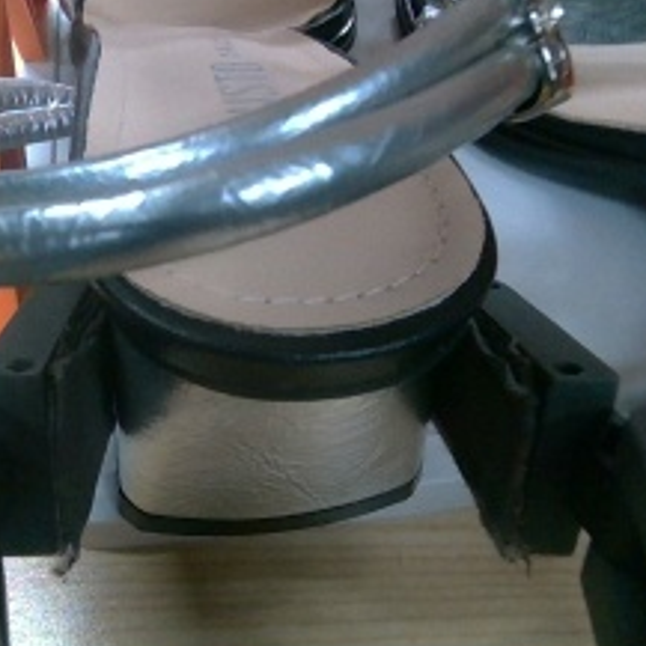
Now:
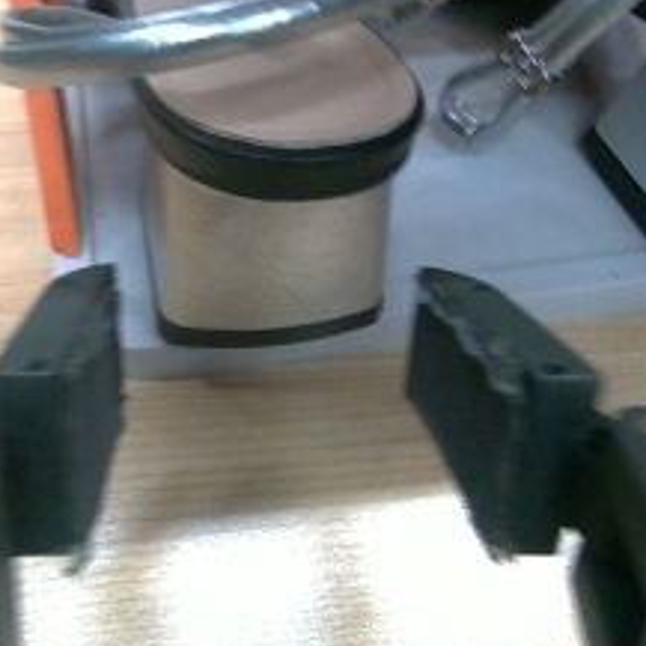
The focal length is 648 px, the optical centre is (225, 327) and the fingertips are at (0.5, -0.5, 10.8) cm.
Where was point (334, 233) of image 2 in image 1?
[351, 425]
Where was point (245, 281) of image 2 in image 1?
[232, 472]
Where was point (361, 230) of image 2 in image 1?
[388, 416]
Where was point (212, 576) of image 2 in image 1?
out of view
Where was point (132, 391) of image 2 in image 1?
[91, 563]
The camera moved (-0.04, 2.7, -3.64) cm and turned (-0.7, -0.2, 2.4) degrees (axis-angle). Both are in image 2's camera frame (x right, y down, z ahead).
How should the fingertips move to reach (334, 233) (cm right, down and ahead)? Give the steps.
Match in image 1: (351, 425)
Lens distortion: small
Without the rotation = (351, 425) rotated by (0.7, 0.2, -2.4) degrees = (357, 412)
Parallax in y = 412 - 233 = 179 px
Pixels from centre = 412 - 327 = 85 px
Depth = (focal length · move down - pixels from centre · move ahead) / parallax = (648 · 2.7 - 85 · (-3.64)) / 179 = (1749.6 - (-309.4)) / 179 = 2059 / 179 = 11.5 cm
Right of the camera = (x - centre x) · depth / focal length = (334 - 225) · 11.5 / 648 = 1.9 cm
Down from the camera = (y - centre y) · depth / focal length = (233 - 327) · 11.5 / 648 = -1.7 cm
From the fingertips = (right, down, depth) - fingertips = (1.9, -1.7, 11.5) - (0.5, -0.5, 10.8) = (1.4, -1.2, 0.7) cm
Between the fingers? maybe
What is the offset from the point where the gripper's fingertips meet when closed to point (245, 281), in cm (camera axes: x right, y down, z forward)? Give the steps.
Match in image 1: (232, 472)
Lens distortion: small
Without the rotation = (232, 472) rotated by (0.7, 0.2, -2.4) degrees = (240, 463)
Parallax in y = 463 - 281 = 182 px
Pixels from centre = 463 - 327 = 136 px
Depth = (focal length · move down - pixels from centre · move ahead) / parallax = (648 · 2.7 - 136 · (-3.64)) / 182 = (1749.6 - (-495.04)) / 182 = 2244.64 / 182 = 12.3 cm
Right of the camera = (x - centre x) · depth / focal length = (245 - 225) · 12.3 / 648 = 0.4 cm
Down from the camera = (y - centre y) · depth / focal length = (281 - 327) · 12.3 / 648 = -0.9 cm
From the fingertips = (right, down, depth) - fingertips = (0.4, -0.9, 12.3) - (0.5, -0.5, 10.8) = (-0.1, -0.4, 1.5) cm
Between the fingers? no
